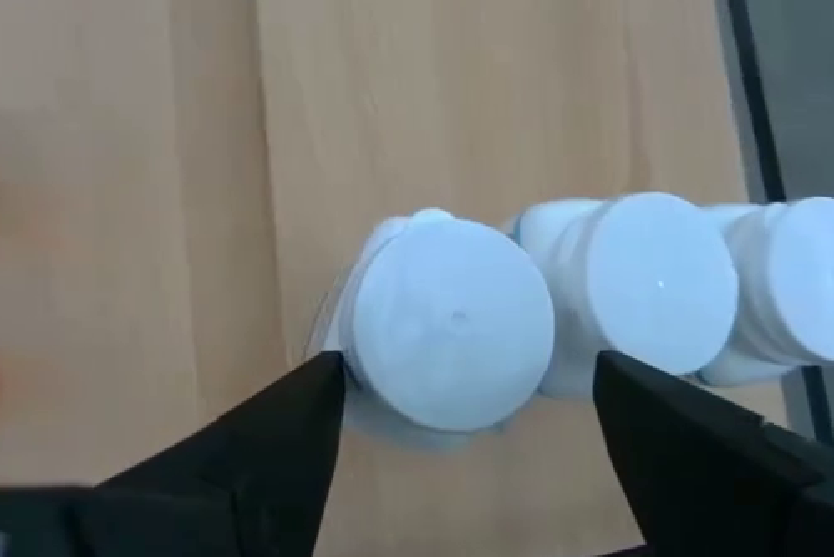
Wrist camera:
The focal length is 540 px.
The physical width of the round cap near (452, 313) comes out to 37 millimetres.
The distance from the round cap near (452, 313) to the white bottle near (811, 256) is 93 millimetres.
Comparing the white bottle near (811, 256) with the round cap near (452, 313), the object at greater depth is the white bottle.
